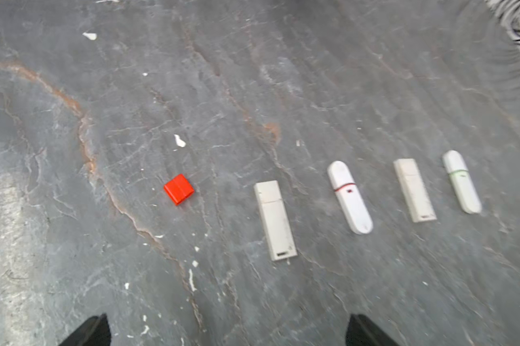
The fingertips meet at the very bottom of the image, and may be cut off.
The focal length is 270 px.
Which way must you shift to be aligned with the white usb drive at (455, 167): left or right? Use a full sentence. To bring the tool in line with the white usb drive at (455, 167), nudge it right.
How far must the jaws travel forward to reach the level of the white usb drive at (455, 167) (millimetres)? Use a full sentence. Along where the gripper points, the separation between its tips and the white usb drive at (455, 167) is 184 millimetres.
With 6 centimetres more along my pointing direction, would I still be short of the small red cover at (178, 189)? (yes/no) Yes.
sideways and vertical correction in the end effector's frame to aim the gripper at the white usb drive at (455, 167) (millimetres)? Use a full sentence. In the end effector's frame, pointing the fingers straight at the white usb drive at (455, 167) calls for a shift of 225 millimetres right and 28 millimetres down.
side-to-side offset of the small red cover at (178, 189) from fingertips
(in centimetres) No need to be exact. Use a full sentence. The arm's lateral step to align the jaws with the small red cover at (178, 189) is 4 centimetres left.
